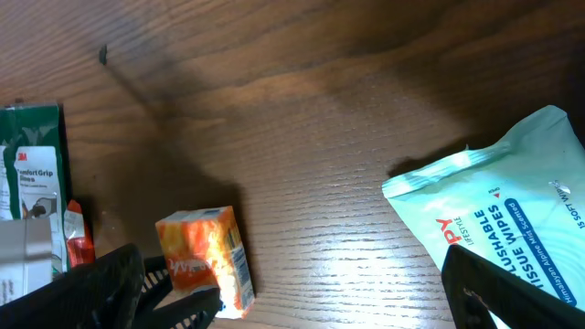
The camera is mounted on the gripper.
Is it more than 4 inches from the camera to point (362, 100)? True or false? true
How far does the camera sit from point (111, 302)? 3.2 inches
Tell me how far into the scene point (20, 164) sits, measured from the camera. 12.0 inches
Less than 10 inches from the camera: is that where point (486, 196) is? True or false? true
Give me the range from the camera to point (345, 152). 7.0 inches
